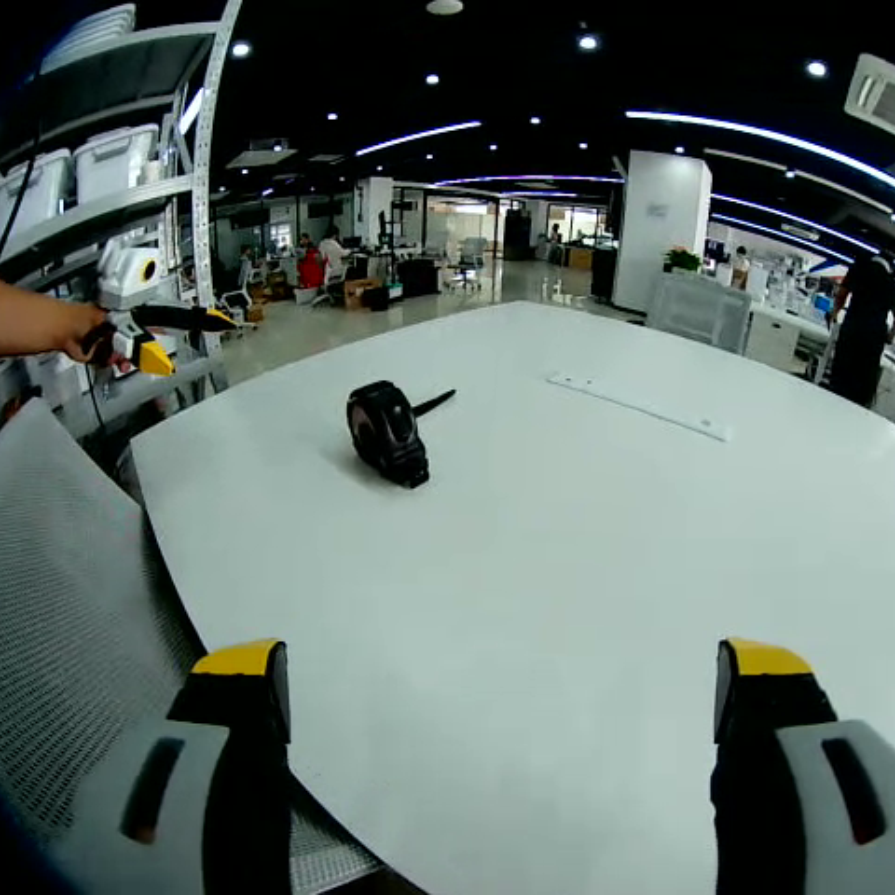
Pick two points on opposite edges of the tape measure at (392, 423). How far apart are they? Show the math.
Real span: about 8.4 cm
Edge pixels: (378, 471), (402, 390)
Span in the image = sqrt((402 - 378)^2 + (471 - 390)^2) = 84 px
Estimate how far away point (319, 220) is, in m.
4.977
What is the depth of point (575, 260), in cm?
545.2
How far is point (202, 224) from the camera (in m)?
0.657
